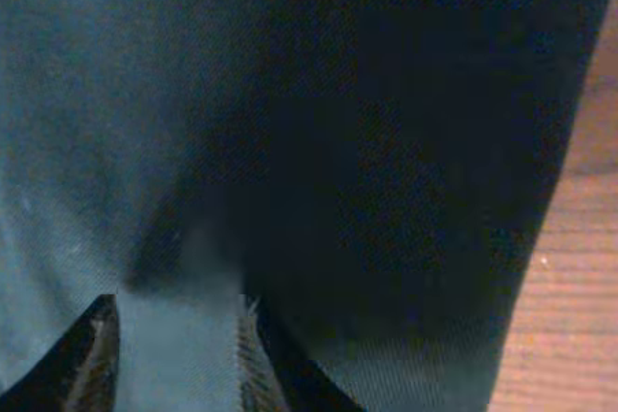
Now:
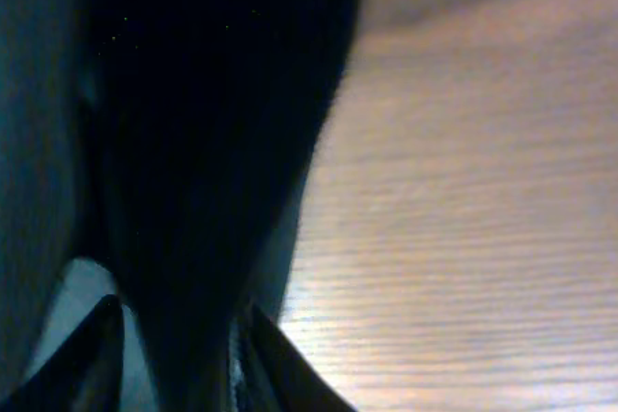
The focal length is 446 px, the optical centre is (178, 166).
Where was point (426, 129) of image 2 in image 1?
out of view
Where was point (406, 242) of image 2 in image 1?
out of view
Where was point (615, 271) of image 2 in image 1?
out of view
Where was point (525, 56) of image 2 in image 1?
out of view
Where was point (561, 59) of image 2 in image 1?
out of view
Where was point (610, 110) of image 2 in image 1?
out of view
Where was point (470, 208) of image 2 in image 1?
out of view
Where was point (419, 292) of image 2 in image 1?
out of view
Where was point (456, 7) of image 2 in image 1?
out of view
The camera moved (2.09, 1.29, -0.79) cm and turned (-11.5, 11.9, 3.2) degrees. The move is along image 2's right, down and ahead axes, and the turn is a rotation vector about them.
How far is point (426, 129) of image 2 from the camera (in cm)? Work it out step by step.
Match in image 1: out of view, so can't triangulate
Depth ≈ 13.7 cm
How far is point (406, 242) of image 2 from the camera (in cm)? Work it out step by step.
Match in image 1: out of view, so can't triangulate
Depth ≈ 15.5 cm
